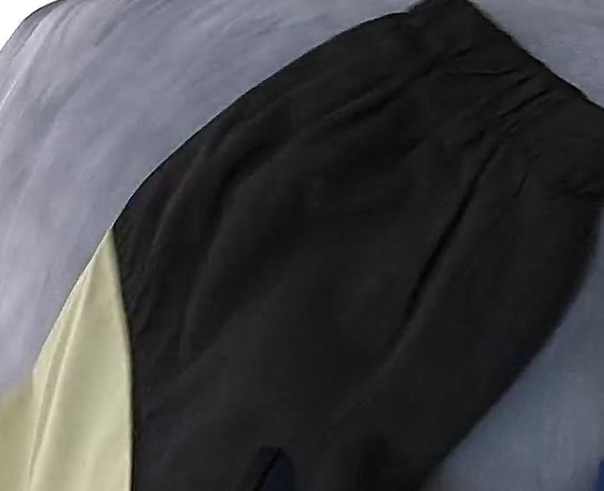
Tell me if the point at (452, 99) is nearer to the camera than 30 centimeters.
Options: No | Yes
Yes
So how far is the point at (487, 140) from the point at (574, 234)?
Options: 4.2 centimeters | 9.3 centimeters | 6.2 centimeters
4.2 centimeters
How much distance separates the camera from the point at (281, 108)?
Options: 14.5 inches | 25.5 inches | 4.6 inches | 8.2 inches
8.2 inches
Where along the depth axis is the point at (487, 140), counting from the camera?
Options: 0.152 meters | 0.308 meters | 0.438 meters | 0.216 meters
0.152 meters
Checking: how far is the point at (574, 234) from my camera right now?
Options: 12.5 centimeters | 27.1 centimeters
12.5 centimeters
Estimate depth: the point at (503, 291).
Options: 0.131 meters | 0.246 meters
0.131 meters
